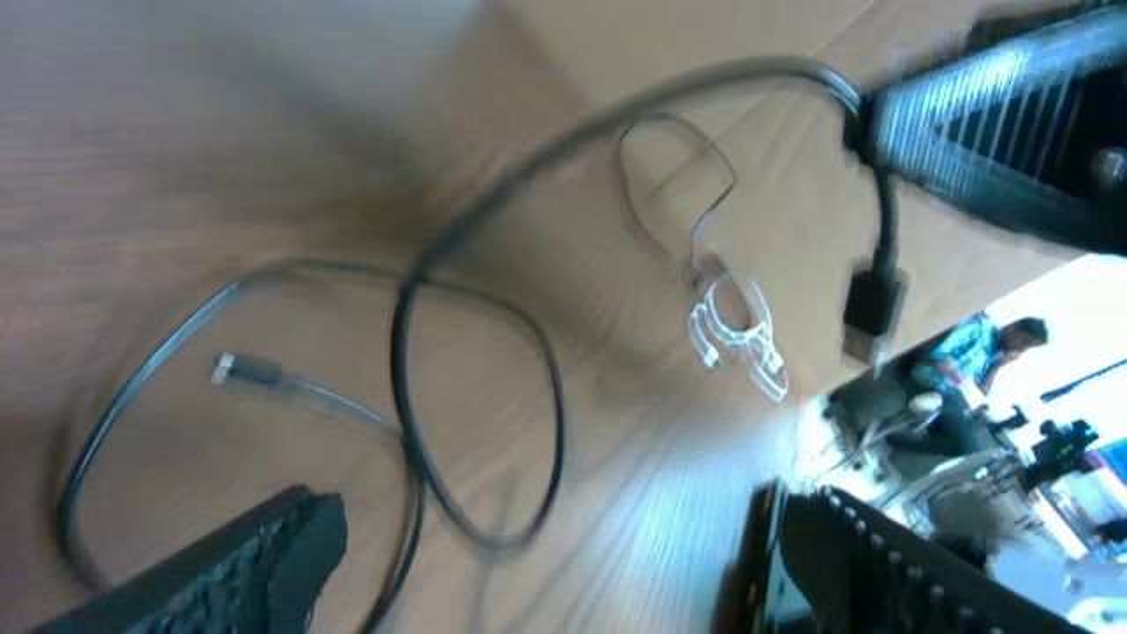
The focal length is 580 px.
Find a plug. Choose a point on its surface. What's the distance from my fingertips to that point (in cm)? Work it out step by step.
Where the fingertips would meet: at (562, 520), depth ≈ 9.5 cm
Plug: at (874, 300), depth ≈ 15.9 cm
Ahead = object depth - fingertip depth = 15.9 - 9.5 = 6.4 cm
Right of the fingertips ≈ 8.7 cm
Down from the fingertips ≈ -3.9 cm
Straight-line distance = sqrt(ahead^2 + right^2 + down^2) = sqrt(6.4^2 + 8.7^2 + (-3.9)^2) = 11.5 cm
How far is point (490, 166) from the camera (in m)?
0.56
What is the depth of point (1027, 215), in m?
0.14
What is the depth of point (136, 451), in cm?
22.2
